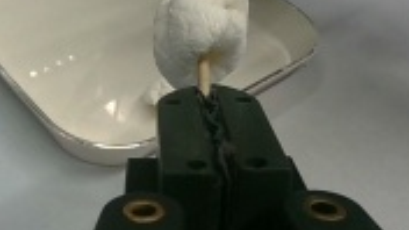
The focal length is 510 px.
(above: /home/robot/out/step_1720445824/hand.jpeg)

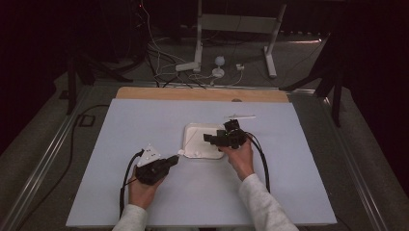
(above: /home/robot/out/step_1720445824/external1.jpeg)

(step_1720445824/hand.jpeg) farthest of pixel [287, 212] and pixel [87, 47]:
pixel [87, 47]
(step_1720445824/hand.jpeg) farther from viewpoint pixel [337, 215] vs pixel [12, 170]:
pixel [12, 170]
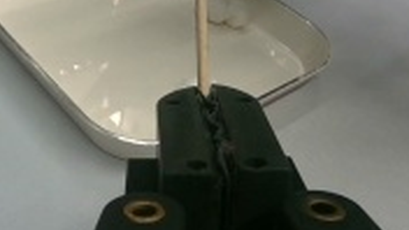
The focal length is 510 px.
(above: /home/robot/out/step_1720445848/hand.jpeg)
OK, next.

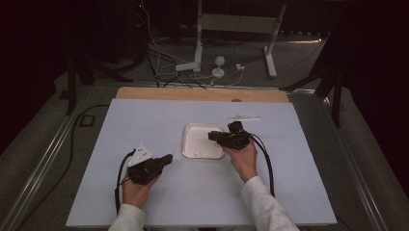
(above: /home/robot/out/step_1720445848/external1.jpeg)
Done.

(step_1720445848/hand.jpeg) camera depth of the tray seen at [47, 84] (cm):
21.0
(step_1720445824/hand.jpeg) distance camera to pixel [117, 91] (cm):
22.2
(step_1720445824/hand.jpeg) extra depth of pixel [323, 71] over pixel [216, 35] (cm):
14.3
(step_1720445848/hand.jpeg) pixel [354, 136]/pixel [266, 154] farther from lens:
pixel [354, 136]
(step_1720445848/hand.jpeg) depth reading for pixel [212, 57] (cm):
27.2
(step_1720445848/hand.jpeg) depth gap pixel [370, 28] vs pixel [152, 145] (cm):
14.0
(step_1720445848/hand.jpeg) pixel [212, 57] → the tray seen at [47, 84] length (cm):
9.6
